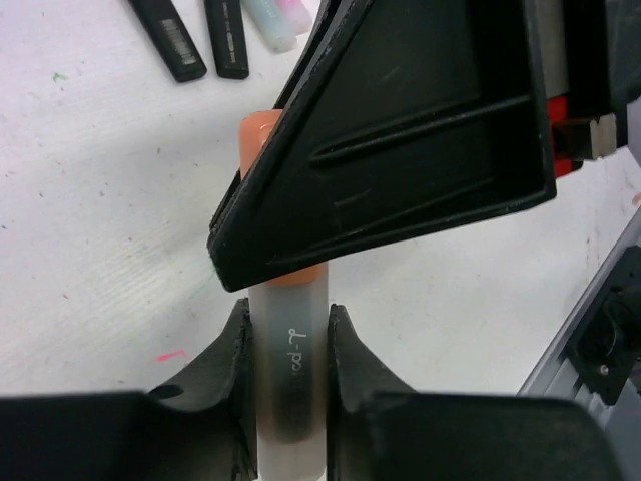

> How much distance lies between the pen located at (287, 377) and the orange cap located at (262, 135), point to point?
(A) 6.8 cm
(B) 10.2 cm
(A) 6.8 cm
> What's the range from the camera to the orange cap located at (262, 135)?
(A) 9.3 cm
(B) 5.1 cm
(A) 9.3 cm
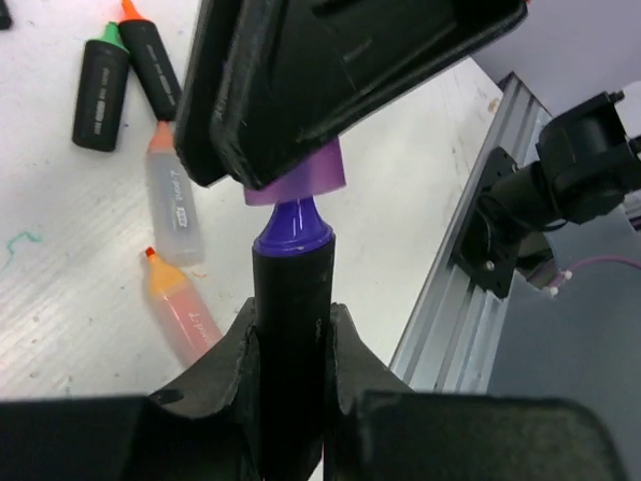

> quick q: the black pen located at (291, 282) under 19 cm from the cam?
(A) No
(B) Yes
(B) Yes
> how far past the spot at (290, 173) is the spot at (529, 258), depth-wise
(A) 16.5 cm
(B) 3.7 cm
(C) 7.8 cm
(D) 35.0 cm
(D) 35.0 cm
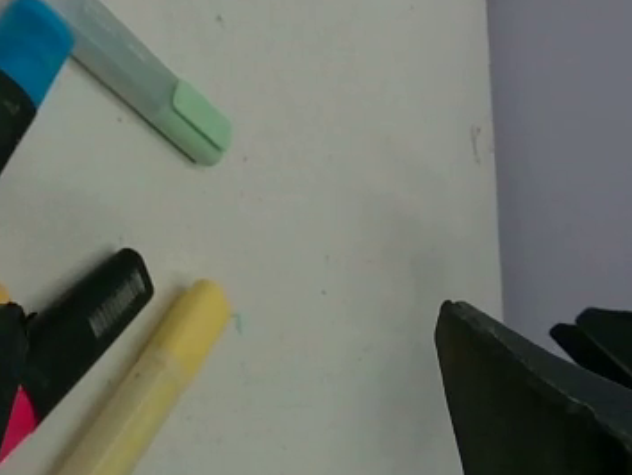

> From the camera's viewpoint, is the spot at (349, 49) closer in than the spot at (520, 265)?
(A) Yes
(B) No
(A) Yes
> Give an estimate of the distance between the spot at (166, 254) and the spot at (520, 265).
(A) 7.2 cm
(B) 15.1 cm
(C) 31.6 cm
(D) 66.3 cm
(D) 66.3 cm
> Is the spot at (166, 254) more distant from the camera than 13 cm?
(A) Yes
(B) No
(A) Yes
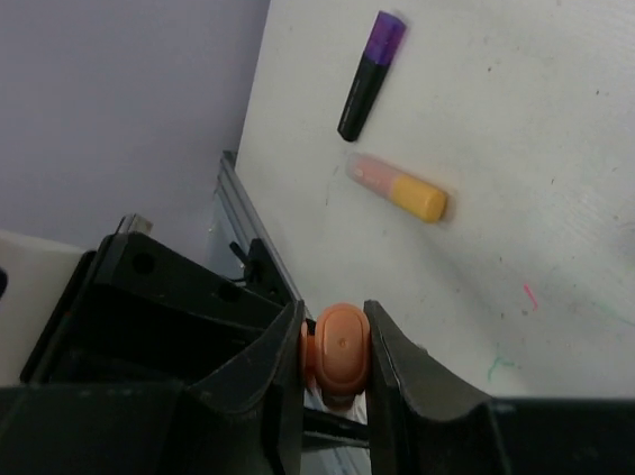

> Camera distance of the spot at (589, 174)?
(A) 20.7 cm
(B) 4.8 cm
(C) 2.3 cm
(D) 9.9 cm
(A) 20.7 cm
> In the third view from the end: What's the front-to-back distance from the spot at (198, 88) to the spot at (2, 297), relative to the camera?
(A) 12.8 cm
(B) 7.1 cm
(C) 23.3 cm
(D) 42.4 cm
(A) 12.8 cm
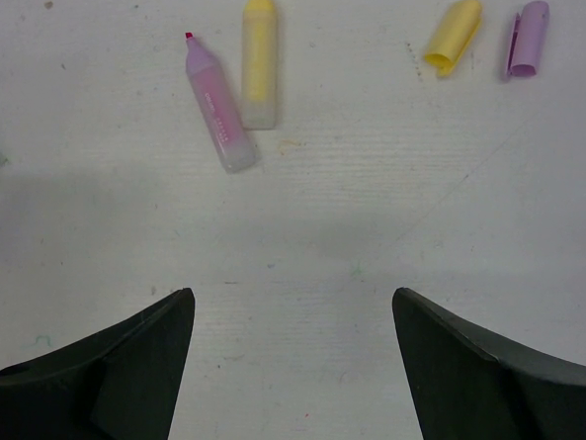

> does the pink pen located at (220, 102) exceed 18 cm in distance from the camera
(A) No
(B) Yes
(B) Yes
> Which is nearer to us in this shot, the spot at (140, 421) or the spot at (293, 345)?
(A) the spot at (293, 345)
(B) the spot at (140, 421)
(B) the spot at (140, 421)
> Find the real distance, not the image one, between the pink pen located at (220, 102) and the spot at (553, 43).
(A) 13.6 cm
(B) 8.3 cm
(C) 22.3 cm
(C) 22.3 cm
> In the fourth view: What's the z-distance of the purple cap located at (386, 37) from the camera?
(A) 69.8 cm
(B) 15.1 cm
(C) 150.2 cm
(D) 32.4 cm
(D) 32.4 cm
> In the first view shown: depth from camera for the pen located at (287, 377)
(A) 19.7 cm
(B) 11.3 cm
(B) 11.3 cm
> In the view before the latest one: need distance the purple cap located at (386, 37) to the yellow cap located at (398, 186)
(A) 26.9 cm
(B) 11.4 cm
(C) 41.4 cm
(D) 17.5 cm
(B) 11.4 cm
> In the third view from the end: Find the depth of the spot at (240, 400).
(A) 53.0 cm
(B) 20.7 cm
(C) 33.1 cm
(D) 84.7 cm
(C) 33.1 cm
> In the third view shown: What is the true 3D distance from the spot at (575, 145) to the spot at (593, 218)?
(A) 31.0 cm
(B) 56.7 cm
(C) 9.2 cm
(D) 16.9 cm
(C) 9.2 cm
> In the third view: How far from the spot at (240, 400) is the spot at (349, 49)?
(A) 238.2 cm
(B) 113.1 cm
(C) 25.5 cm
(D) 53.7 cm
(C) 25.5 cm
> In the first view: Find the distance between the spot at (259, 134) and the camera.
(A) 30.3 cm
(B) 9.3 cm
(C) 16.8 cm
(B) 9.3 cm
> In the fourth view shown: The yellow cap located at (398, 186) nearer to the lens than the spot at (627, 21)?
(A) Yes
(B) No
(B) No
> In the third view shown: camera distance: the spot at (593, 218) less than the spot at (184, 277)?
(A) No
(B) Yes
(A) No
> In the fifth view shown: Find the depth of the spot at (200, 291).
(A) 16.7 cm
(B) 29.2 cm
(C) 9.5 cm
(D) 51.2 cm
(B) 29.2 cm
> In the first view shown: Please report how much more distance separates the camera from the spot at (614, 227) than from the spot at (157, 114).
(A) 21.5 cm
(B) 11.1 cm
(A) 21.5 cm
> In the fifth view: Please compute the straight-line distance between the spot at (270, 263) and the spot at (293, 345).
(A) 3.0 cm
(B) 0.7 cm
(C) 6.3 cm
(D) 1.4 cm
(C) 6.3 cm
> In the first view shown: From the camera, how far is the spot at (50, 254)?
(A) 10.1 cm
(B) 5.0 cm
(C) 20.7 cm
(C) 20.7 cm
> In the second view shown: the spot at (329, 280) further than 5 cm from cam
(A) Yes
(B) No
(A) Yes
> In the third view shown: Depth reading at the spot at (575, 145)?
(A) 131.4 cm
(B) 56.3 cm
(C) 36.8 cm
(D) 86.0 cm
(D) 86.0 cm
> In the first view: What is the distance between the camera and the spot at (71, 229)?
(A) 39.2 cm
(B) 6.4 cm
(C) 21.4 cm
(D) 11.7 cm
(C) 21.4 cm
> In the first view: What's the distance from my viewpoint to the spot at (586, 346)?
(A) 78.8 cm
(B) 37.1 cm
(B) 37.1 cm
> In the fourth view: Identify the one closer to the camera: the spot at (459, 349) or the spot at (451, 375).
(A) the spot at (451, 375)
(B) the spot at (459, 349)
(A) the spot at (451, 375)
